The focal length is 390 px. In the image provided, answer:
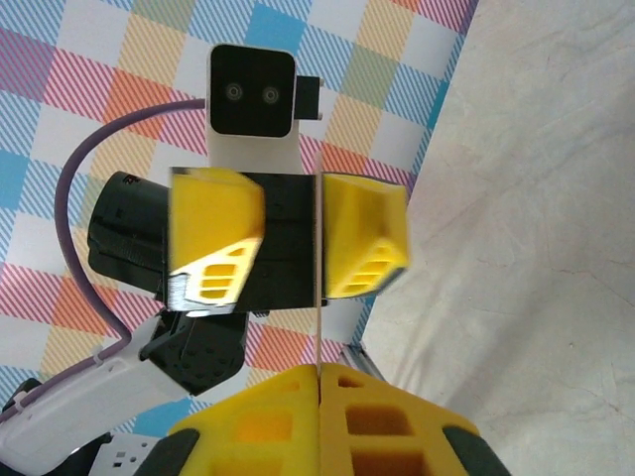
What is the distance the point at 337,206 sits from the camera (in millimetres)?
172

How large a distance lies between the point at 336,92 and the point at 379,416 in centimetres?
67.6

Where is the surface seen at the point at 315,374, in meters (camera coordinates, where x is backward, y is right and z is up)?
(-0.083, 0.000, -0.029)

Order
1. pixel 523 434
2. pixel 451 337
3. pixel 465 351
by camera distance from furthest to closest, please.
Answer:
pixel 451 337 → pixel 465 351 → pixel 523 434

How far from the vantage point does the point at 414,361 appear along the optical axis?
51.4cm

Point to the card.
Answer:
(319, 311)

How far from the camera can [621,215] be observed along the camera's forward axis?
0.298 metres

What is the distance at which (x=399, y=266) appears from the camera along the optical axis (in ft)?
0.504

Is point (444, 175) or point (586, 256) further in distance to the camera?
point (444, 175)

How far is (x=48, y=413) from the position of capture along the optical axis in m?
0.314

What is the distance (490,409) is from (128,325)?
57.3cm

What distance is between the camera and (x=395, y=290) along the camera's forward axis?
62.5 cm

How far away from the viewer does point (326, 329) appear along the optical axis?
2.480ft

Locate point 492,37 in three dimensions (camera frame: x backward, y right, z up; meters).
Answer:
(-0.555, 0.258, 0.291)

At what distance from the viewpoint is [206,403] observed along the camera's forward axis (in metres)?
0.737

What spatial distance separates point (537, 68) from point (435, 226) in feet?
0.747

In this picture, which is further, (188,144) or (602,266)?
(188,144)

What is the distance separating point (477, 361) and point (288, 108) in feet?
1.103
